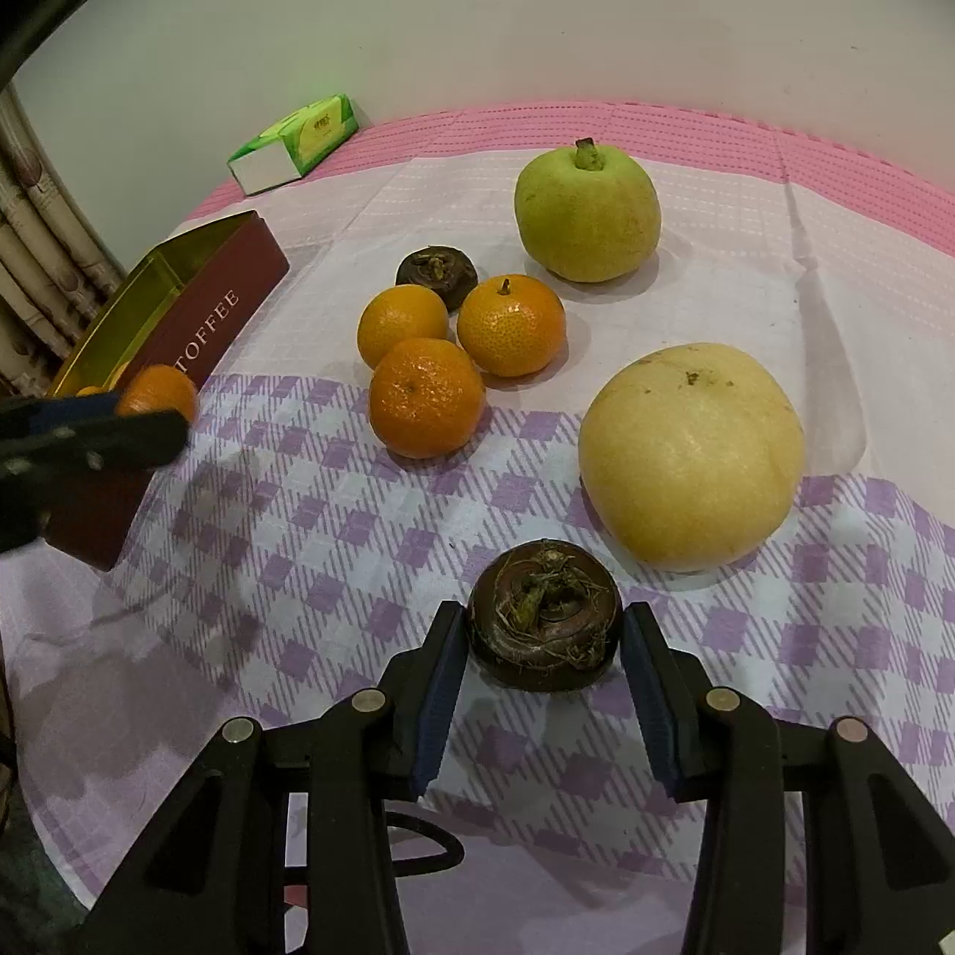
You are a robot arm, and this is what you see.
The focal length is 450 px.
Query: How far does the dark brown round fruit at (543, 608) lie from the point of view of this shot? Reply in plain English.
Result: Looking through the camera, the dark brown round fruit at (543, 608) is about 11.1 cm away.
Query: Let me know whether the dark brown round fruit at (543, 608) exceeds 2 cm in width.
Result: yes
